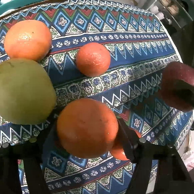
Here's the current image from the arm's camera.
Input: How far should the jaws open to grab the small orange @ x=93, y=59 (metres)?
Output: 0.044 metres.
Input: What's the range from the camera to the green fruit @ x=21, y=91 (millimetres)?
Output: 71 millimetres.
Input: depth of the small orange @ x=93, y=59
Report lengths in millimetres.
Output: 117 millimetres.
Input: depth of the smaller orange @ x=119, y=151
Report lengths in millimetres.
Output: 101 millimetres.
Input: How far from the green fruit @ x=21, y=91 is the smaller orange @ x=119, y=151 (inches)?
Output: 4.6 inches.
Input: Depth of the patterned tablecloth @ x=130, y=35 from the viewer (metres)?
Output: 0.188 metres.
